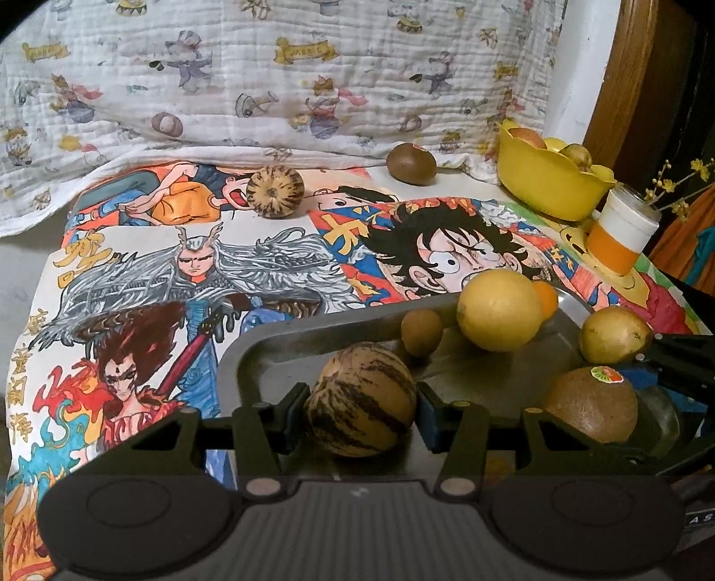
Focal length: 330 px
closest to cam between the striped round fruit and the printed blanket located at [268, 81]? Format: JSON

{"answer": "striped round fruit"}

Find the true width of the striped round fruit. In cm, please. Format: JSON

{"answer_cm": 4}

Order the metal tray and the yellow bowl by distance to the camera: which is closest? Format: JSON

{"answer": "metal tray"}

